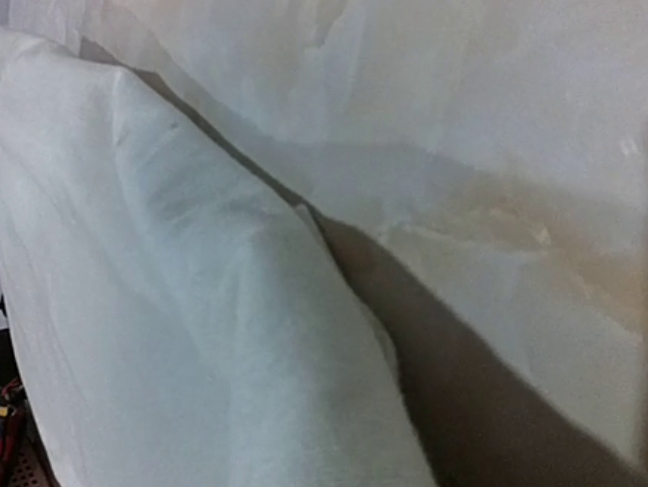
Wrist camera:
How far apart, point to point, are the point at (305, 92) and the point at (250, 56)? (in millimetres) Just the number.
Answer:
21
Who's closer to the camera, the point at (477, 82) or the point at (191, 77)?
Answer:
point at (477, 82)
Tell which is farther away: the point at (447, 381) or the point at (264, 122).
Answer:
point at (264, 122)
